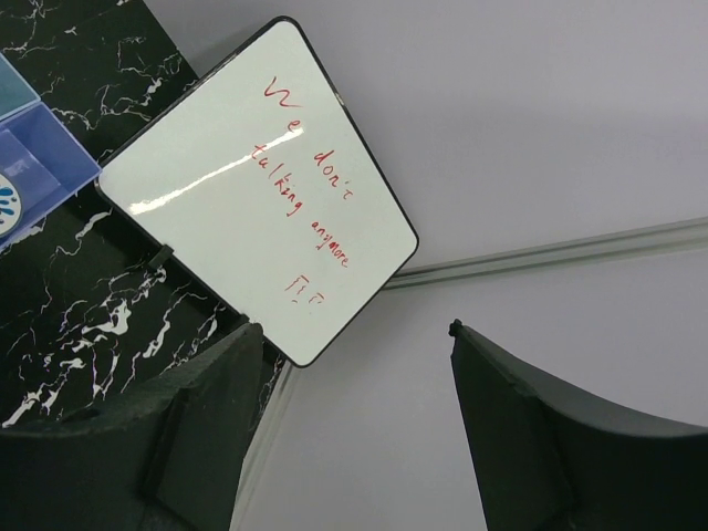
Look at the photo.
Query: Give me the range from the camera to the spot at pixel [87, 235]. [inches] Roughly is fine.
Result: Depth: 18 inches.
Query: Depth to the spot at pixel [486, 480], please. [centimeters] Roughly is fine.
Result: The camera is 11 centimeters from the spot at pixel [486, 480].
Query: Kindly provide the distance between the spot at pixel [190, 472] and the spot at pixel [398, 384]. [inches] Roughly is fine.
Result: The distance is about 24 inches.
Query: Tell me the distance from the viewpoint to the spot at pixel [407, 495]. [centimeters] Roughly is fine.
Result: Roughly 54 centimeters from the viewpoint.
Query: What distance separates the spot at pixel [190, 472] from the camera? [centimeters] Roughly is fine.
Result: The spot at pixel [190, 472] sits about 9 centimeters away.
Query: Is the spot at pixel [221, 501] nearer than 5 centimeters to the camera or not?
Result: No
